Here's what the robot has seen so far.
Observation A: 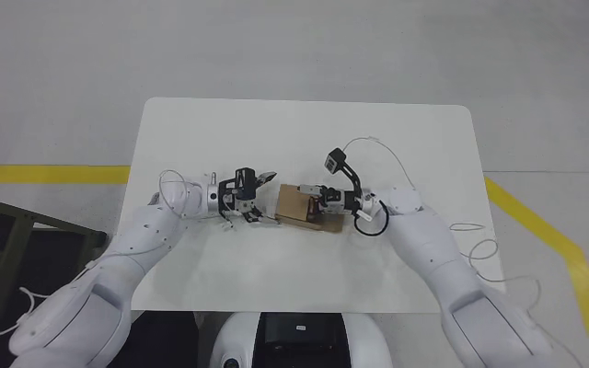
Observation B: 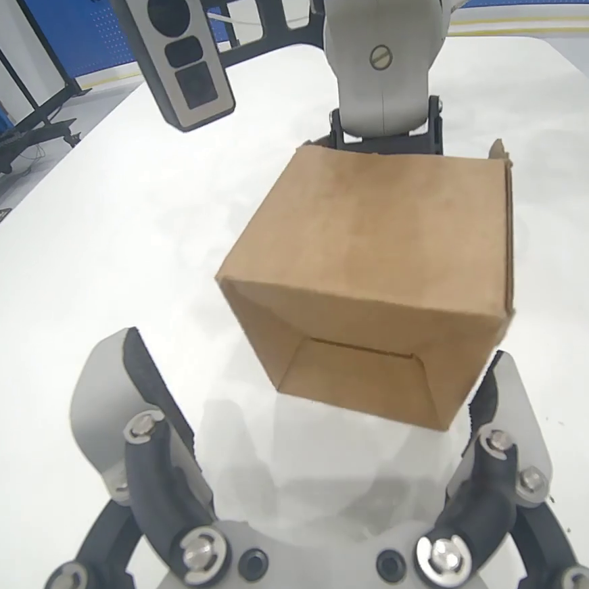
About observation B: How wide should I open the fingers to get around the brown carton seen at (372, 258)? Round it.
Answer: 0.09 m
